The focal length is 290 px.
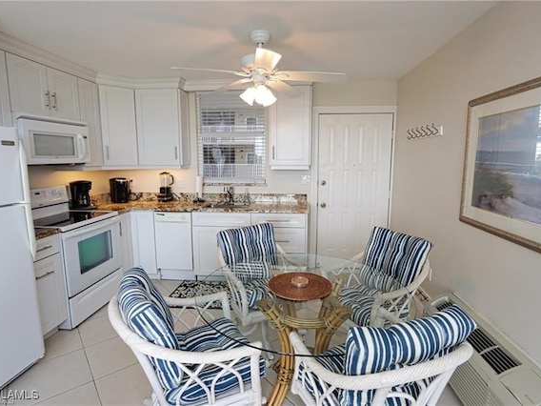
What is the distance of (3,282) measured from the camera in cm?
184

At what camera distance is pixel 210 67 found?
3046 millimetres

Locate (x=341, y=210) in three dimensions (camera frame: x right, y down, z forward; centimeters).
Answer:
(94, 9, 385)

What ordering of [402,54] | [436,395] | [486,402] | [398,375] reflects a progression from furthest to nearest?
[402,54] > [486,402] > [436,395] > [398,375]

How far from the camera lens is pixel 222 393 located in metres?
1.39

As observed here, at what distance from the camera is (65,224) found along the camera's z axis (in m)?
2.54

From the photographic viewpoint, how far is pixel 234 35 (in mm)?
2312

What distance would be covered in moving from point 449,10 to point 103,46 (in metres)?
2.68

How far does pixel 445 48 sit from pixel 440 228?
1528 mm

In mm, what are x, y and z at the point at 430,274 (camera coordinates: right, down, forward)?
(1450, 652, 2633)

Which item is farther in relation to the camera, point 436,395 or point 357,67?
point 357,67

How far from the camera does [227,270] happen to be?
7.24 feet

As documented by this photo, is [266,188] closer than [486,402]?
No

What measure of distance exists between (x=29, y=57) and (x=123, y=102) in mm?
1016

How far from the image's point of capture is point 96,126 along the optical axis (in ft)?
11.0

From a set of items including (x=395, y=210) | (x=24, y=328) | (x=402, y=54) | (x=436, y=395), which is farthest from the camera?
(x=395, y=210)

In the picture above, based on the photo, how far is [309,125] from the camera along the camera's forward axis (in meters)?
3.48

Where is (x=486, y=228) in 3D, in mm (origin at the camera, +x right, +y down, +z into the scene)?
(1409, 164, 1884)

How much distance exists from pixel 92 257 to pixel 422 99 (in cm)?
354

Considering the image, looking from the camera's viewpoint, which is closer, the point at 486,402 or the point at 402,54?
the point at 486,402

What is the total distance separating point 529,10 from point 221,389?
2.55 m

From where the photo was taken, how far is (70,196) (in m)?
3.23

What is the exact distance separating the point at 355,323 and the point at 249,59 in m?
1.87
